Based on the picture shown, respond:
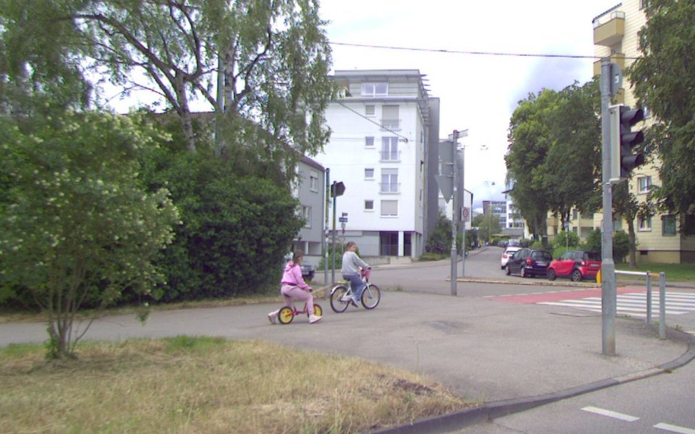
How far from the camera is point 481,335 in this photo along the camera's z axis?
29.8 ft

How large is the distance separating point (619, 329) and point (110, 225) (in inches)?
282

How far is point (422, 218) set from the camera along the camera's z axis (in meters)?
68.6

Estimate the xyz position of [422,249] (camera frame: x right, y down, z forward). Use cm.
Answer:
(808, 335, 6835)

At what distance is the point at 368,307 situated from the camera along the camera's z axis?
13.1 meters

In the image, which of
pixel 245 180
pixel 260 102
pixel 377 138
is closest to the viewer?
pixel 245 180

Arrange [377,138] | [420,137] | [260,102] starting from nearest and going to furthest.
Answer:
[260,102]
[377,138]
[420,137]

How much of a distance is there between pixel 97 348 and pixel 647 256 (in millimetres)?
44038

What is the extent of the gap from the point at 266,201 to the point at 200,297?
8.65ft

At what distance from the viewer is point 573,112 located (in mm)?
38733

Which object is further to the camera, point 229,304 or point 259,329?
point 229,304

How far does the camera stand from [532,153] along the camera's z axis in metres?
61.3

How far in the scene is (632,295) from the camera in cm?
1711

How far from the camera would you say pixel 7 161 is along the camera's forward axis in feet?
22.5

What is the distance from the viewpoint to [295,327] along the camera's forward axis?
1030cm

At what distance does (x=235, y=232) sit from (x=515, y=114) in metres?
53.6

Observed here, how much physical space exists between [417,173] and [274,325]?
50.2m

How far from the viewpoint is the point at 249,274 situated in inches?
621

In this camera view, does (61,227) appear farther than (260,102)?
No

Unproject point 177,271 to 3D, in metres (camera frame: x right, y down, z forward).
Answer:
(-3.57, 1.13, 14.14)

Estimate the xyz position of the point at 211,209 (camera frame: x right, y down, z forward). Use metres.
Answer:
(-3.18, -0.17, 15.74)

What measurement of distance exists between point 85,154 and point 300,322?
189 inches

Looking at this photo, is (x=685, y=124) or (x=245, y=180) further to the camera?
(x=685, y=124)
